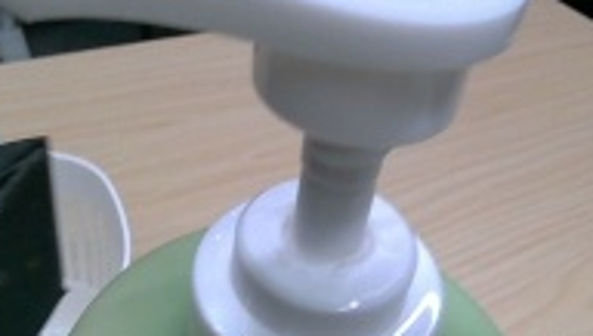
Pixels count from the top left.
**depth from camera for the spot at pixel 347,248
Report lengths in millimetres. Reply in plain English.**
The camera is 89 mm from the spot at pixel 347,248.

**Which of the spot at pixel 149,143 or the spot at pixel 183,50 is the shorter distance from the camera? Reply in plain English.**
That's the spot at pixel 149,143.

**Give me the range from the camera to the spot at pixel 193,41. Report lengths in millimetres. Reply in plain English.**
Maybe 561 mm.

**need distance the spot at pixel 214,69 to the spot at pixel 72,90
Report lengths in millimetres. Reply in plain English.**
Close to 109 mm.

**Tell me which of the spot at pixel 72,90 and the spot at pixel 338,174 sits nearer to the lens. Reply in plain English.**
The spot at pixel 338,174 is closer.

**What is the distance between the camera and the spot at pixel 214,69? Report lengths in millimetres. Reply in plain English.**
Looks like 529 mm.

